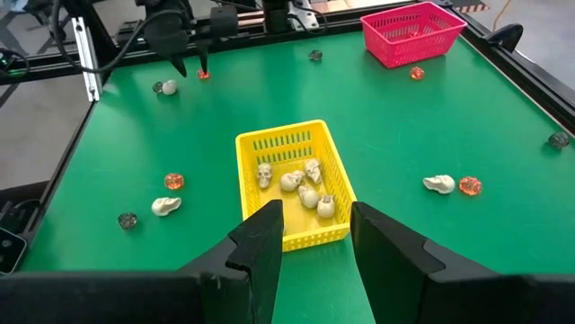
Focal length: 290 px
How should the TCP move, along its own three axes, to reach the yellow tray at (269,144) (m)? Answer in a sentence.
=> Using the gripper's own axes, the move from the fingertips to the yellow tray at (269,144) is 0.037 m to the left, 0.052 m down and 0.263 m forward.
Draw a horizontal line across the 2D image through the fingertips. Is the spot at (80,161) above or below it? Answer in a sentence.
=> In the 2D image, the spot at (80,161) is above the fingertips.
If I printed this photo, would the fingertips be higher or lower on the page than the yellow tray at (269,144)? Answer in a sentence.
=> The fingertips are lower in the photo.
